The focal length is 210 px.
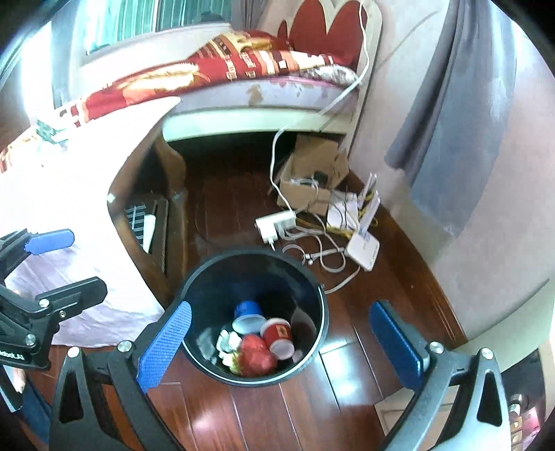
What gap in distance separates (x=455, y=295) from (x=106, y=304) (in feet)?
2.903

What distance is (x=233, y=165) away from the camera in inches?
40.47

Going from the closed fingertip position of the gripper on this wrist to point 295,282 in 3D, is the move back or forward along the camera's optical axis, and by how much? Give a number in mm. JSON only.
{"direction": "forward", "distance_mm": 266}

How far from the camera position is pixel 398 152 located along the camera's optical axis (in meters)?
0.476

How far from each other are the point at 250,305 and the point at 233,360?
142 millimetres

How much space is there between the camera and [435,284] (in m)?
0.571

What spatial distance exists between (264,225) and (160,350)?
63.2 cm

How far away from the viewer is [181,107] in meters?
0.555

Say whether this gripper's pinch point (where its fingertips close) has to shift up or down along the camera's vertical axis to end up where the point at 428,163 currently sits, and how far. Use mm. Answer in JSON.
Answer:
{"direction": "up", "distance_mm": 213}

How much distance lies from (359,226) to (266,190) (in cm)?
42.1

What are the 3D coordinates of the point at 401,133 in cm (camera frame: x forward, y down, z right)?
(44.2, -27.7, 32.0)

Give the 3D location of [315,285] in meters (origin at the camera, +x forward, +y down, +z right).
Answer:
(0.343, 0.076, 0.060)

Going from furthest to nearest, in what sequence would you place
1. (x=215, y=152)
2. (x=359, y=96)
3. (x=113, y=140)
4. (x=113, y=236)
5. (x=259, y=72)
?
(x=215, y=152)
(x=359, y=96)
(x=259, y=72)
(x=113, y=140)
(x=113, y=236)

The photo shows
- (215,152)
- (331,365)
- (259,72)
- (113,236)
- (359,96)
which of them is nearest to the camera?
(113,236)

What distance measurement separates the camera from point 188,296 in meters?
0.327

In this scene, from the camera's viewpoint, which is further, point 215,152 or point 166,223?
point 215,152

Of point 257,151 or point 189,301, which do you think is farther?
point 257,151

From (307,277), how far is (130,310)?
0.319m

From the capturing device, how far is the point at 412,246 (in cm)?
67.1

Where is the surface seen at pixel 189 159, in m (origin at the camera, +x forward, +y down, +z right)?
(0.990, -0.420, -0.466)

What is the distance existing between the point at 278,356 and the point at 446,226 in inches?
18.33

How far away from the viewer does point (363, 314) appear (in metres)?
0.571

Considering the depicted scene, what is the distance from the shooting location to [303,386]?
0.429m

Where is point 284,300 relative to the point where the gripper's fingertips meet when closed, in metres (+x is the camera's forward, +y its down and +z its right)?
(0.329, 0.098, 0.011)

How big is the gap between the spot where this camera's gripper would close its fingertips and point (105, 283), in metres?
0.262

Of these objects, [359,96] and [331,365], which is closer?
[331,365]

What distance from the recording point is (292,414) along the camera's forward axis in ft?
1.238
